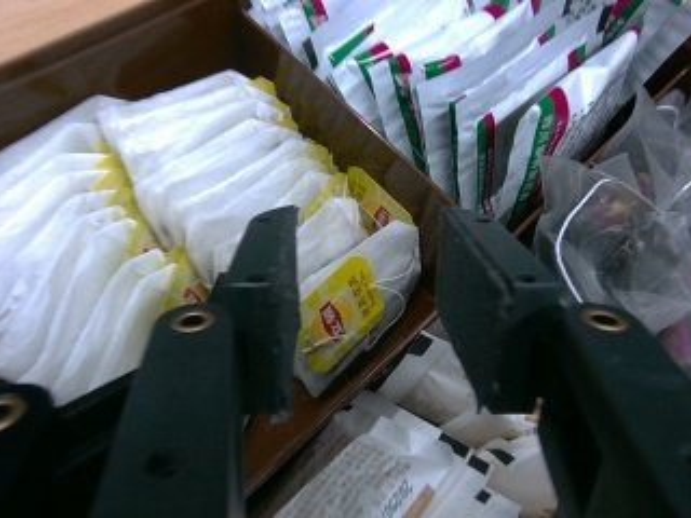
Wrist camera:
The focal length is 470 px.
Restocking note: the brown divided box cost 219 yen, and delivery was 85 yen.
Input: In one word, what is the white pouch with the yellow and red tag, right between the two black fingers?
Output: Teabag
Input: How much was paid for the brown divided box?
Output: 219 yen
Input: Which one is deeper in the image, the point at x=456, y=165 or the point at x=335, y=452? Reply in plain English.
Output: Comparing the point at x=335, y=452 with the point at x=456, y=165, the object at greater depth is the point at x=456, y=165.
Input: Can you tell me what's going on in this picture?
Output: A black two-fingered gripper is held over brown compartments filled with rows of tea bags, white packets with green and pink markings, and other small packages.
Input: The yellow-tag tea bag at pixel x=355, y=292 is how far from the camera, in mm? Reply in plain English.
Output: Along the camera's viewing axis, the yellow-tag tea bag at pixel x=355, y=292 is 142 millimetres out.
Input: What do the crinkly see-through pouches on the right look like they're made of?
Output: They seem to be made of thin, clear plastic.
